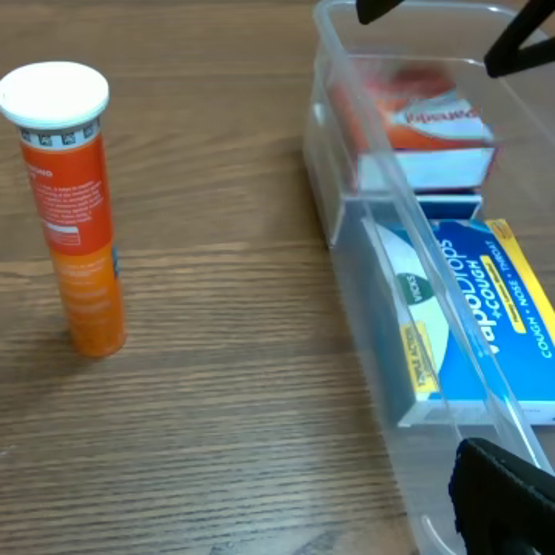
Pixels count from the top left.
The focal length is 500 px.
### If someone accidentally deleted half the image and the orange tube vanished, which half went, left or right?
left

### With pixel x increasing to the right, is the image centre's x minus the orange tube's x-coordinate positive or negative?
positive

